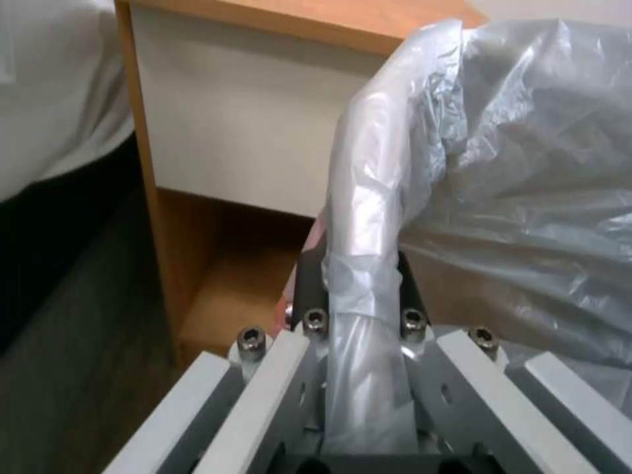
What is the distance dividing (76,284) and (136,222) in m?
0.143

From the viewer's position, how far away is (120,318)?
53.5cm

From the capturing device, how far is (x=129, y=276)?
0.545 meters

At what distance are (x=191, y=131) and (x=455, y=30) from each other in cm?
25.9

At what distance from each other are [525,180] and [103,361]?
1.914ft

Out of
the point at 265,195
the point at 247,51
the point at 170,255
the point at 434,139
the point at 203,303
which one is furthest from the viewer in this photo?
the point at 203,303

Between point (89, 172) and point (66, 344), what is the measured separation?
173 mm

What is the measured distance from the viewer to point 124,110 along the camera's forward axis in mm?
418

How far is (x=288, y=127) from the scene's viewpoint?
0.993ft

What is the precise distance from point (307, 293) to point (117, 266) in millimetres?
503

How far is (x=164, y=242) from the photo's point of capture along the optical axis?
16.61 inches

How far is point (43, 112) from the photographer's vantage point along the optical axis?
0.306 metres

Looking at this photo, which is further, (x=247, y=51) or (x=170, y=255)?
(x=170, y=255)

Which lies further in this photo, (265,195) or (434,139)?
(265,195)

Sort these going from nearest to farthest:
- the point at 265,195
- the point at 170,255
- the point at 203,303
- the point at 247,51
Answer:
the point at 247,51
the point at 265,195
the point at 170,255
the point at 203,303

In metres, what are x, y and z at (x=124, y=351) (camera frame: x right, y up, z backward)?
(-0.322, -0.143, -0.537)

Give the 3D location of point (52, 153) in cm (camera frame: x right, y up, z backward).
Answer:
(-26.9, 6.5, -32.6)

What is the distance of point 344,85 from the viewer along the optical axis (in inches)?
10.95

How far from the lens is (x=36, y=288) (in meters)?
0.351

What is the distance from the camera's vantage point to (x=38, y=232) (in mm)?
341

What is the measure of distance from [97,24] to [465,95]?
39.6 centimetres

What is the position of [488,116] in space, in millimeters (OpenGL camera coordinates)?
(76, 40, -140)
